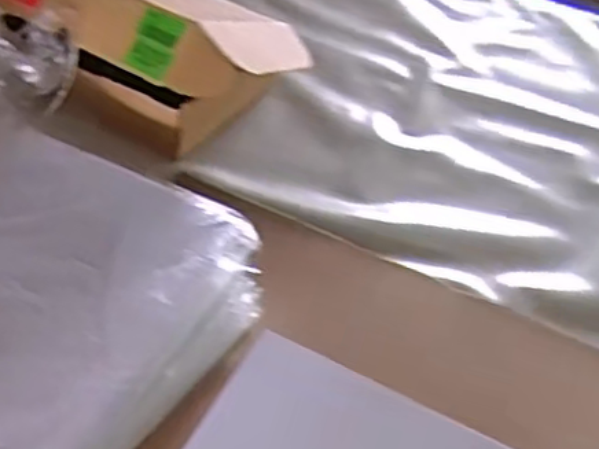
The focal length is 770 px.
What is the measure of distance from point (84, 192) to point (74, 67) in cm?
16.9

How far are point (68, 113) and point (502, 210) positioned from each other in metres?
0.478

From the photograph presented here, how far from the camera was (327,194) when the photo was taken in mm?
881

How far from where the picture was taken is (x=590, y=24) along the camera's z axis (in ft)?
3.916

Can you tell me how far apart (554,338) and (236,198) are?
0.331 metres

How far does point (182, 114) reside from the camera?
0.825 metres

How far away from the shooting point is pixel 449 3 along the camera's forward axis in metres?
1.210

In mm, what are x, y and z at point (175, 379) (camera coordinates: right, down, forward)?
(-100, 124, 599)

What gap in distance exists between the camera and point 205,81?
0.802m

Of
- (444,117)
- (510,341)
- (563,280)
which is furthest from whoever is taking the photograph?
(444,117)

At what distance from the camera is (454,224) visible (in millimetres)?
878

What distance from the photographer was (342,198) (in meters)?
0.880

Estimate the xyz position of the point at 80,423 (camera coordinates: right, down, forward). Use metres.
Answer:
(-0.162, 0.146, 0.540)

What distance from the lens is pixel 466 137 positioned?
3.201 ft

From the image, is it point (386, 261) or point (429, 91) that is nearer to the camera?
point (386, 261)

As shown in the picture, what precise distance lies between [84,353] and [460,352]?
0.341 m

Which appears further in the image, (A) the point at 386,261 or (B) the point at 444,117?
(B) the point at 444,117

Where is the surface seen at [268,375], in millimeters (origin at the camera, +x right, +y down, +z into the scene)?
(-28, 126, 638)

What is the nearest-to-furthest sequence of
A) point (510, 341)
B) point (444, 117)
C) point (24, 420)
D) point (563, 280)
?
1. point (24, 420)
2. point (510, 341)
3. point (563, 280)
4. point (444, 117)

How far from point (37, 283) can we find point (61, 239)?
0.167 ft

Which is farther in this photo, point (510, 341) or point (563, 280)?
point (563, 280)

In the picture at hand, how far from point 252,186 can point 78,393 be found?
0.364 m

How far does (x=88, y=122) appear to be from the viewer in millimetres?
826
